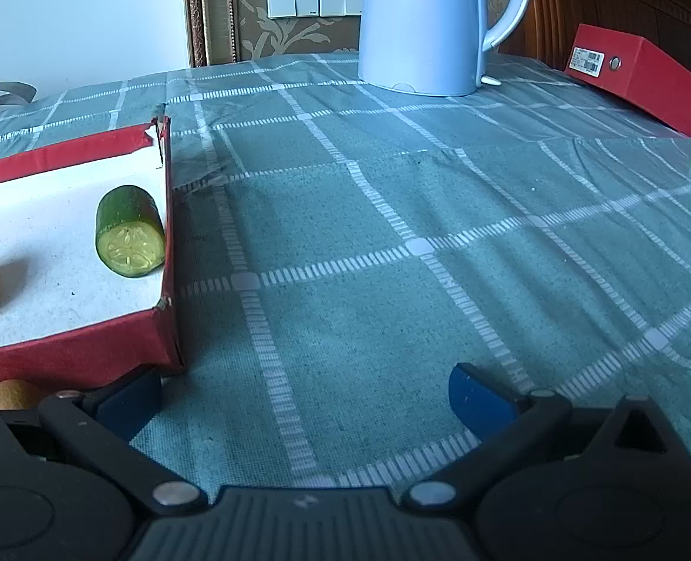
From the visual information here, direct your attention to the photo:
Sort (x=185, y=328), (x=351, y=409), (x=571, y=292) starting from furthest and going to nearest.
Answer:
1. (x=571, y=292)
2. (x=185, y=328)
3. (x=351, y=409)

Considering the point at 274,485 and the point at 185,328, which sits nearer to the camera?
the point at 274,485

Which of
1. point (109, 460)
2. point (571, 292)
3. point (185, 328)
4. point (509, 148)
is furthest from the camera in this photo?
point (509, 148)

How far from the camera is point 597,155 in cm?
35.2

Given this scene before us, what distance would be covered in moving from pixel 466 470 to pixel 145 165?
0.932 feet

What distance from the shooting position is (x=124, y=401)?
100 millimetres

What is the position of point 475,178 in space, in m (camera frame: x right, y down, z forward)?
(0.092, -0.070, 0.292)

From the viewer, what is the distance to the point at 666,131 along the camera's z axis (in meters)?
0.47

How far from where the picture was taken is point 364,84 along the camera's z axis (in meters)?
0.47

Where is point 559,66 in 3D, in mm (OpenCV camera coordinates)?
(448, -427, 742)

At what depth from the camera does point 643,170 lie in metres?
0.34

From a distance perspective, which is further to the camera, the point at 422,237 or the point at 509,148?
the point at 509,148

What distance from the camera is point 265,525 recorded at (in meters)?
0.05

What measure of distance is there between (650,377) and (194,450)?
0.632ft

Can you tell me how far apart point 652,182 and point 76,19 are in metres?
0.82

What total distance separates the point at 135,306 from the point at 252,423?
8.1 centimetres

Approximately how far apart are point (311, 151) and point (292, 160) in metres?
0.02

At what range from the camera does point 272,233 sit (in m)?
0.23

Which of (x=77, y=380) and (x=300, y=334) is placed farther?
(x=300, y=334)

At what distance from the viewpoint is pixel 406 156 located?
1.025 ft

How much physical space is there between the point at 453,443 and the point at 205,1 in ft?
2.22

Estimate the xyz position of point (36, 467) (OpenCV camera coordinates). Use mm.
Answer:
(-48, 31, 52)

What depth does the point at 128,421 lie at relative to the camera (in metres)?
0.10
